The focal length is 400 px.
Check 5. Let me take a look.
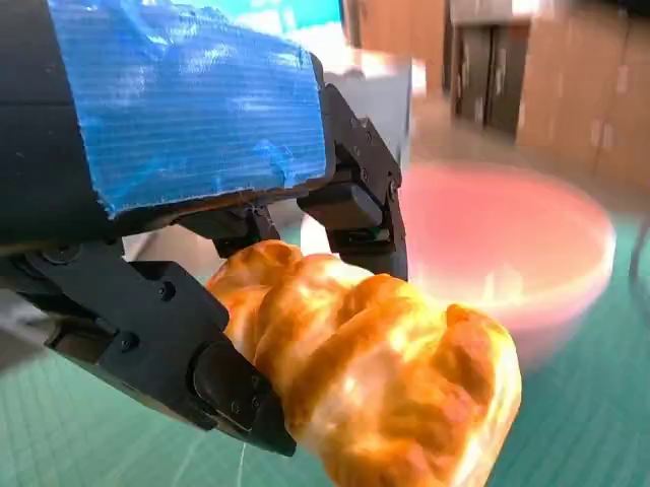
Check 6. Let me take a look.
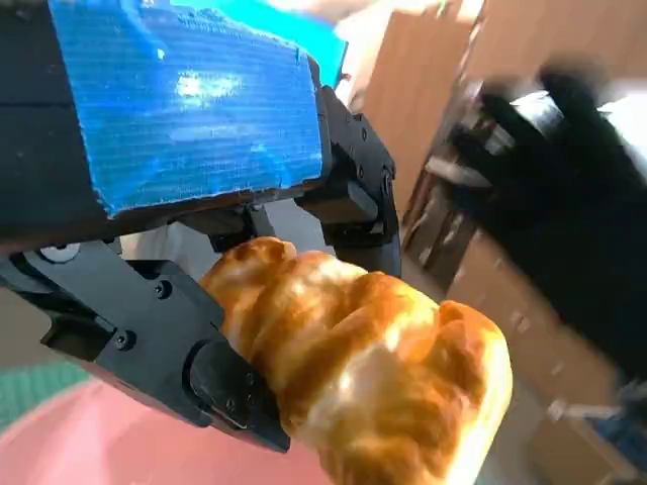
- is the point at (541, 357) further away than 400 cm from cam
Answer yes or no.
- No
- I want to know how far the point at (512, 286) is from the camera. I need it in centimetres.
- Approximately 242.9 cm
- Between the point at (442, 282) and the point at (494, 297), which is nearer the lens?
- The point at (494, 297)
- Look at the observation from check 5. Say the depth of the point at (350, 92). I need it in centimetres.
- Approximately 108.6 cm
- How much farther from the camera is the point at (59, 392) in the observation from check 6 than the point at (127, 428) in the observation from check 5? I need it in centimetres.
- 4.2 cm
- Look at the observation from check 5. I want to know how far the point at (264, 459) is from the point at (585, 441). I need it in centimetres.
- Approximately 19.1 cm
